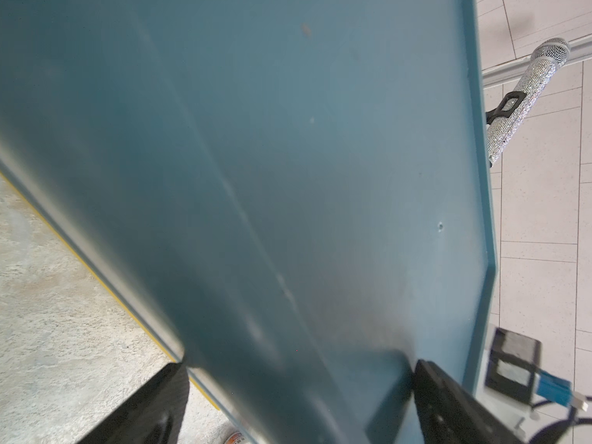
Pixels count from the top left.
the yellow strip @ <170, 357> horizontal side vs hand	left
